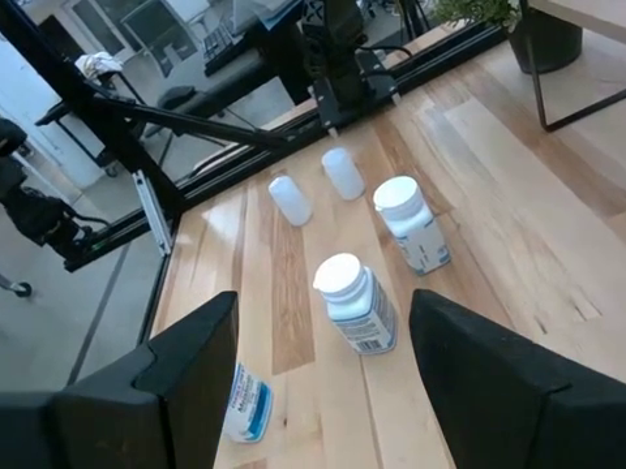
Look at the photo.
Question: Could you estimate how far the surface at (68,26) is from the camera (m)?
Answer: roughly 3.669 m

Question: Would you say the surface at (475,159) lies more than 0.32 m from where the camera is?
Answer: yes

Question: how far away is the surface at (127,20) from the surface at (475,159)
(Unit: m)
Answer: roughly 4.220 m

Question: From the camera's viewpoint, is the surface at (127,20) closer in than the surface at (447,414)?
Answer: no

